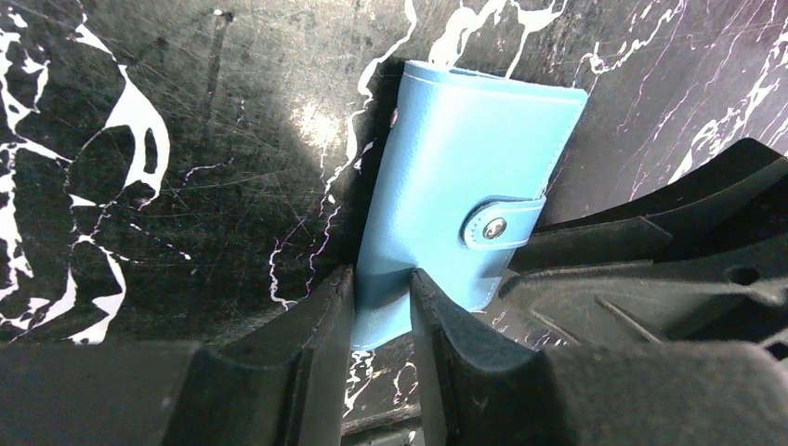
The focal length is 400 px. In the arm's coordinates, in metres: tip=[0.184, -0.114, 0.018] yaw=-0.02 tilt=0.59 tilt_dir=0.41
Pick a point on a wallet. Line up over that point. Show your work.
Wallet: pixel (482, 127)
Where the gripper would land: (380, 274)
Gap right in the image ≈ 0.030 m
Gap up in the image ≈ 0.056 m
Image right, in the arm's axes = (cos(yaw), sin(yaw)) = (cos(-0.02), sin(-0.02)) = (1.000, -0.020)
Image up, in the arm's axes = (-sin(yaw), cos(yaw)) = (0.020, 1.000)
Move = gap right × image right + gap up × image up = 0.030 × (1.000, -0.020) + 0.056 × (0.020, 1.000) = (0.031, 0.055) m
New position = tip + move = (0.184, -0.114) + (0.031, 0.055) = (0.215, -0.059) m
Distance to move = √(0.031² + 0.055²) = 0.063 m
Lined up already (within 0.02 m)? 0.063 ≥ 0.02, so no
